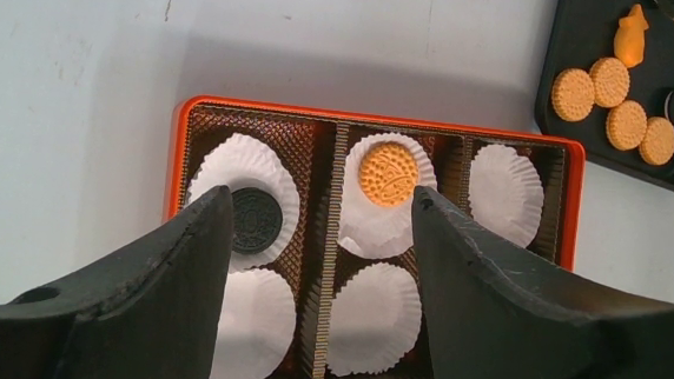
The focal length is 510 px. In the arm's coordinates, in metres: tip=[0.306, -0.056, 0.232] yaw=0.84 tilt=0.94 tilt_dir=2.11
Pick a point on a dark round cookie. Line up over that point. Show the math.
Dark round cookie: pixel (256, 207)
Spot straight below the gripper: (210, 162)
Offset right in the image ≈ 0.032 m
Offset up in the image ≈ -0.032 m
Image right, in the arm's axes = (cos(yaw), sin(yaw)) = (cos(0.84), sin(0.84)) = (0.667, 0.745)
Image up, in the arm's axes = (-sin(yaw), cos(yaw)) = (-0.745, 0.667)
Move = offset right * image right + offset up * image up = 0.032 * (0.667, 0.745) + (-0.032) * (-0.745, 0.667) = (0.045, 0.002) m
Goal = tip + move = (0.306, -0.056) + (0.045, 0.002) = (0.351, -0.054) m
Distance to move = sqrt(0.045^2 + 0.002^2) = 0.045 m
Lined up before moving (within 0.02 m)? 0.045 >= 0.02, so no
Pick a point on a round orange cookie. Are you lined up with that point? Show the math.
Round orange cookie: pixel (388, 170)
Spot straight below the gripper: (210, 162)
Offset right in the image ≈ 0.135 m
Offset up in the image ≈ -0.009 m
Image right, in the arm's axes = (cos(yaw), sin(yaw)) = (cos(0.84), sin(0.84)) = (0.667, 0.745)
Image up, in the arm's axes = (-sin(yaw), cos(yaw)) = (-0.745, 0.667)
Move = offset right * image right + offset up * image up = 0.135 * (0.667, 0.745) + (-0.009) * (-0.745, 0.667) = (0.097, 0.095) m
Goal = tip + move = (0.306, -0.056) + (0.097, 0.095) = (0.403, 0.039) m
Distance to move = sqrt(0.097^2 + 0.095^2) = 0.136 m
Lined up (within 0.02 m)? 0.136 >= 0.02, so no
